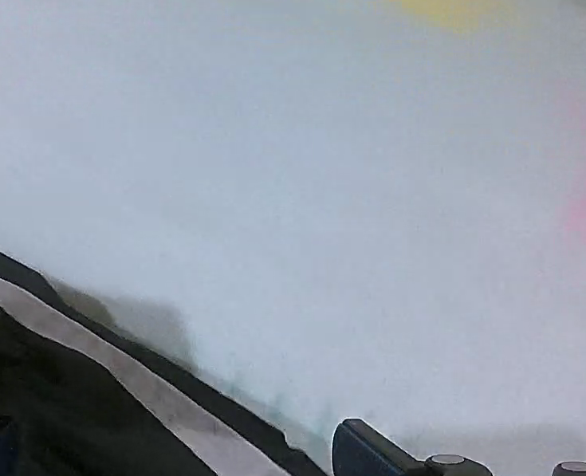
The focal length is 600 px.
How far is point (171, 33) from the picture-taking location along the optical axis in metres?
0.28

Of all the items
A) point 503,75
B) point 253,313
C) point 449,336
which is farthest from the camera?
point 503,75

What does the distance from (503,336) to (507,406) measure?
0.03 meters

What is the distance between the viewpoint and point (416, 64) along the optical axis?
0.34m

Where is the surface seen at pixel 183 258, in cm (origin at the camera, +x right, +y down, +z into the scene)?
(-4.0, 0.8, 21.9)

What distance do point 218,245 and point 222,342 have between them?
0.04 metres

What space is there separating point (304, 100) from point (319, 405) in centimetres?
14.7

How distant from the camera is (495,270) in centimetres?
28.3

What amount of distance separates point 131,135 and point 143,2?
89 millimetres

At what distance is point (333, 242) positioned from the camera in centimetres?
25.0

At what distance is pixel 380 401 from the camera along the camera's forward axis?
0.22 metres

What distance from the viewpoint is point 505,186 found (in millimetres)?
318

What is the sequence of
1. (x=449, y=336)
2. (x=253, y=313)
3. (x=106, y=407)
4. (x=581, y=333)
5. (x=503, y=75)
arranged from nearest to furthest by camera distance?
(x=106, y=407) → (x=253, y=313) → (x=449, y=336) → (x=581, y=333) → (x=503, y=75)

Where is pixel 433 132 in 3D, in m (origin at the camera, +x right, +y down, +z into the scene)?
(0.077, -0.057, 0.313)

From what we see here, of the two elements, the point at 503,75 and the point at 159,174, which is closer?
the point at 159,174

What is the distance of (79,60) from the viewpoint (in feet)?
0.81

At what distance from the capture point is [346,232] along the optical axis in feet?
0.84

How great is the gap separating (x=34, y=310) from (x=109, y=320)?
0.158 feet

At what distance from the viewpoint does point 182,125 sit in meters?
0.25

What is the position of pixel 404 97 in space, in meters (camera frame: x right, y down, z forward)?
(0.063, -0.077, 0.318)

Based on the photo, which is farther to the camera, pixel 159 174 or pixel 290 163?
pixel 290 163

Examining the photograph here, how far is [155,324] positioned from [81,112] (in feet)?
0.32
